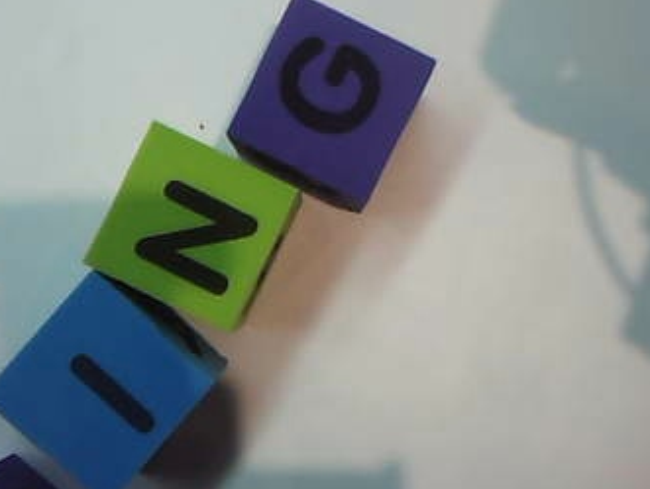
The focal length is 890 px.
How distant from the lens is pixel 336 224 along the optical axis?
1.058ft

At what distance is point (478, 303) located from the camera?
32.2 cm

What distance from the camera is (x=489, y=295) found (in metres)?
0.32

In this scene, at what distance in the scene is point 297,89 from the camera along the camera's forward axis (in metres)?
0.27

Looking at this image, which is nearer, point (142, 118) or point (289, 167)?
point (289, 167)

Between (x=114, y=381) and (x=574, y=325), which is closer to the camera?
(x=114, y=381)

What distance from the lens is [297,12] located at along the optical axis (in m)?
0.27

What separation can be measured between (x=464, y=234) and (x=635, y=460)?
98mm

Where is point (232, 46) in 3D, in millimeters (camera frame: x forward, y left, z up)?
(324, 34, 73)

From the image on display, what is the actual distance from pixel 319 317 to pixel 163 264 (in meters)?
0.07

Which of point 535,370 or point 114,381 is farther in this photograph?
point 535,370

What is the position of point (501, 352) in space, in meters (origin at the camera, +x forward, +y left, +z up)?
(0.322, -0.063, -0.038)

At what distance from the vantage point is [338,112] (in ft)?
0.90

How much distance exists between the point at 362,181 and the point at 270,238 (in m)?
0.03

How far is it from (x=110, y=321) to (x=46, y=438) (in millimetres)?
39

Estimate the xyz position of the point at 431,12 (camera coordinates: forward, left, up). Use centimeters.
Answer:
(32.5, -3.9, 8.6)

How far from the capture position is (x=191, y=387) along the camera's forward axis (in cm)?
27.0

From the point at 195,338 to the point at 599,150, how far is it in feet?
0.52

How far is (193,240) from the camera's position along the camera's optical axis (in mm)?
271

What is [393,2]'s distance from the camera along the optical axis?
0.33m

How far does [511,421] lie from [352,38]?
0.15 m
